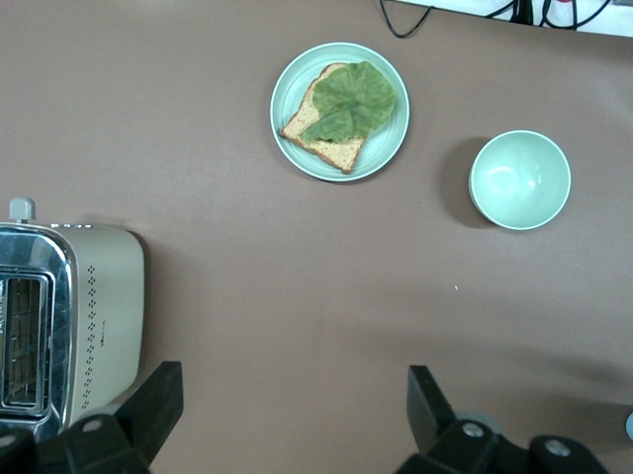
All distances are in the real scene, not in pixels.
Kindly provide the distance between the spot at pixel (536, 26) and the spot at pixel (197, 289). Answer in a sentence. The distance of the spot at pixel (536, 26) from the spot at pixel (197, 289) is about 64.3 cm.
Is the camera more than 38 cm away from the spot at pixel (564, 419)? yes
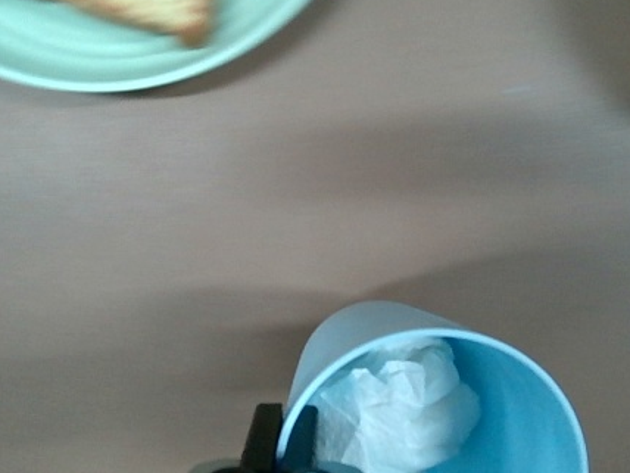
Kindly provide the distance between the spot at pixel (342, 301) and the spot at pixel (598, 95). Answer in a sentence. The distance of the spot at pixel (342, 301) from the spot at pixel (598, 95) is about 13.3 cm.
Is the camera more than 48 cm away from the spot at pixel (342, 301)? no
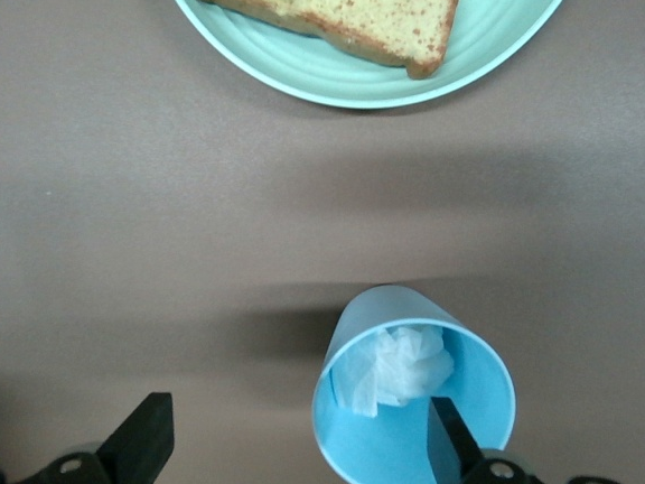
Kindly provide the distance between the spot at pixel (253, 368) and the spot at pixel (59, 58). Answer in a sentence. The distance of the spot at pixel (253, 368) from the spot at pixel (59, 58) is about 19.1 cm.
Is the camera more than 50 cm away from the spot at pixel (606, 179)? no
